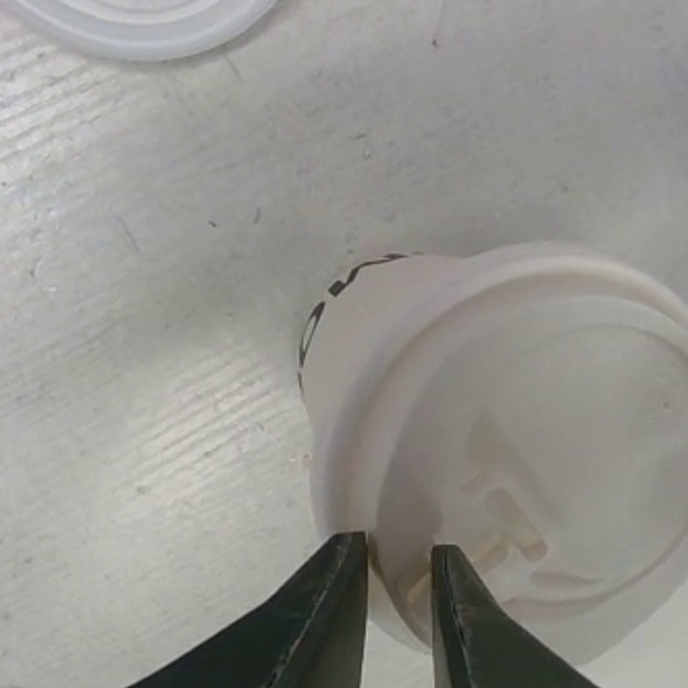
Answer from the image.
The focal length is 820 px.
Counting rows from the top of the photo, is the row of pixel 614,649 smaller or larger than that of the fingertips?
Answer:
larger
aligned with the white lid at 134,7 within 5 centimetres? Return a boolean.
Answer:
false
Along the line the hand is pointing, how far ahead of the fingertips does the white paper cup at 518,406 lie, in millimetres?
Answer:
19 millimetres
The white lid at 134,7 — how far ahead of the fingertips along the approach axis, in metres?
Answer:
0.131 metres
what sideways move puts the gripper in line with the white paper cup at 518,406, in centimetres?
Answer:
right: 2.2 centimetres
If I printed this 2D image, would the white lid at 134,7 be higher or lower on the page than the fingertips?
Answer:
higher
